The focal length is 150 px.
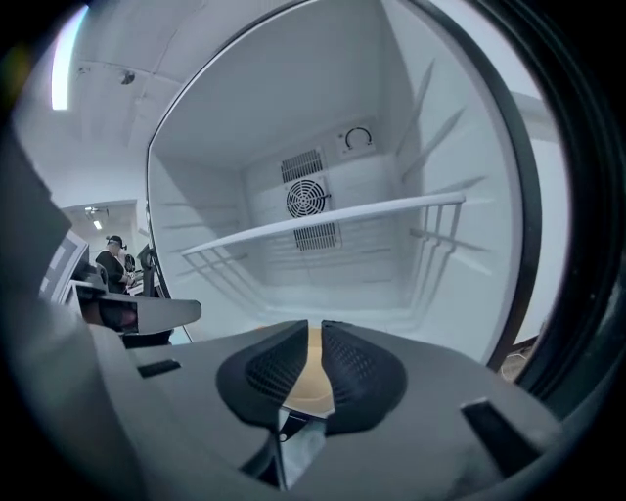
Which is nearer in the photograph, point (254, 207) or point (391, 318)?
point (391, 318)

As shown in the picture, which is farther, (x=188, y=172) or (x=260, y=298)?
(x=260, y=298)

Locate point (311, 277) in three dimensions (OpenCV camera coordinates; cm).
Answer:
(-0.6, 6.6, 32.3)

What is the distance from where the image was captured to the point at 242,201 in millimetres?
333

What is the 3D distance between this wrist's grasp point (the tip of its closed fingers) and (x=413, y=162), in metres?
0.20

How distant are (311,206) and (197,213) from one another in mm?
223

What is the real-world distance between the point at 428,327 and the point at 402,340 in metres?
0.15

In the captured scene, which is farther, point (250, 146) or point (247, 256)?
point (247, 256)

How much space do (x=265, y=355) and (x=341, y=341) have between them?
4.5 centimetres

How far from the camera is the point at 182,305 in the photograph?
0.389 ft

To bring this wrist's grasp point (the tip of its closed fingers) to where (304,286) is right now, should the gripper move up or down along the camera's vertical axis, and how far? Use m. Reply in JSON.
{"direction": "down", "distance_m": 0.036}

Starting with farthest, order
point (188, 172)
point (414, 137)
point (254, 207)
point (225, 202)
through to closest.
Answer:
point (254, 207), point (225, 202), point (188, 172), point (414, 137)

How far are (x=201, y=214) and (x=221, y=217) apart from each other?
0.151ft

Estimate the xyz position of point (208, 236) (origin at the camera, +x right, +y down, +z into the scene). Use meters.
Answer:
(-0.209, -0.023, 0.256)

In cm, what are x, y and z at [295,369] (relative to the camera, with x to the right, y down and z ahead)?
(-1.3, 8.7, 8.8)

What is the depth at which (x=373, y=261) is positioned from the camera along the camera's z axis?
0.880 feet

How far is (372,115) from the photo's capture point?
0.660 ft

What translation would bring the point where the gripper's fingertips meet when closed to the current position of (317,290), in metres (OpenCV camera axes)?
(0.014, 0.042, 0.218)

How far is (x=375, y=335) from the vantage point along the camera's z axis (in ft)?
0.25

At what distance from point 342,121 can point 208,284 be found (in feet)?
1.30

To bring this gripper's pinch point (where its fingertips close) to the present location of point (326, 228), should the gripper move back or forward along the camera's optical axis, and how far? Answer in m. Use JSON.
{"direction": "forward", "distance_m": 0.181}

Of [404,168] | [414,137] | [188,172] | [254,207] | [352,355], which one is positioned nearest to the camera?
[352,355]

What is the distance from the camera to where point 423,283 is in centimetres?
17.8

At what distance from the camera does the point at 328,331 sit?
0.10 m

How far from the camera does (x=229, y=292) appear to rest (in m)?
0.28

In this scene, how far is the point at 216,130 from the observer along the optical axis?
17.6cm

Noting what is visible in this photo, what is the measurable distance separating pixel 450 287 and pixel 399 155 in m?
0.19
